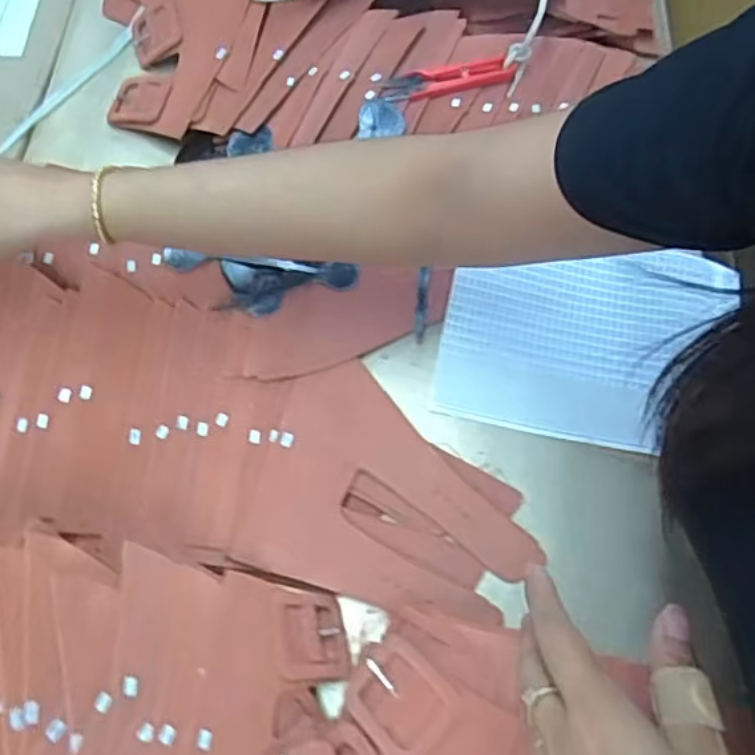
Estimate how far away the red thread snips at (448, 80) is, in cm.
57.0
